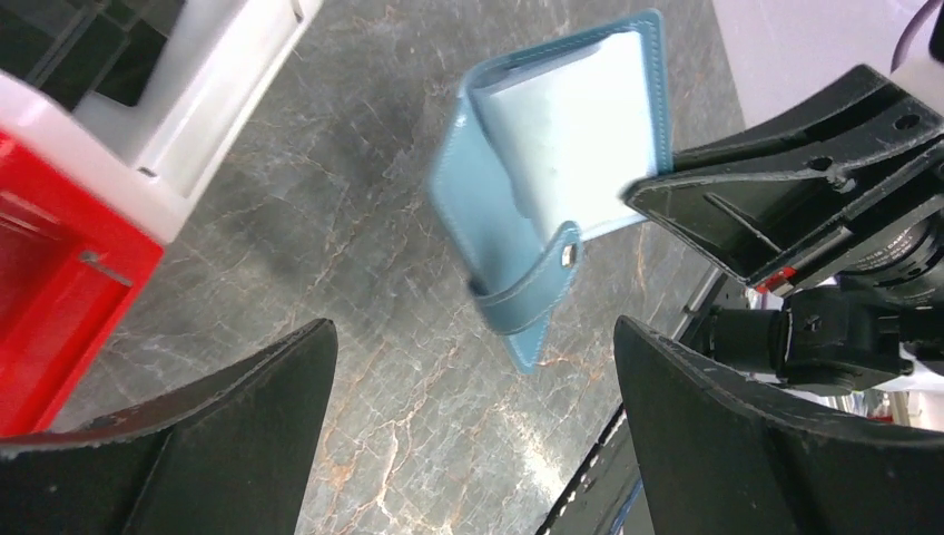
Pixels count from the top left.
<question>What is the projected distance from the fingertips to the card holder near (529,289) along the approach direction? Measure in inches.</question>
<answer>0.6 in</answer>
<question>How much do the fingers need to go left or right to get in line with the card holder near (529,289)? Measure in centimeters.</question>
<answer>1.8 cm to the right</answer>
